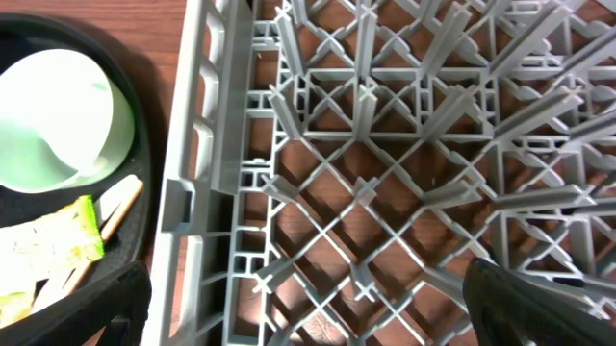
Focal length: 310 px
* **forward end effector travel left to the bowl seen at (58, 119):** 20.7 cm
* **lateral correction for the bowl seen at (58, 119):** left by 23.0 cm
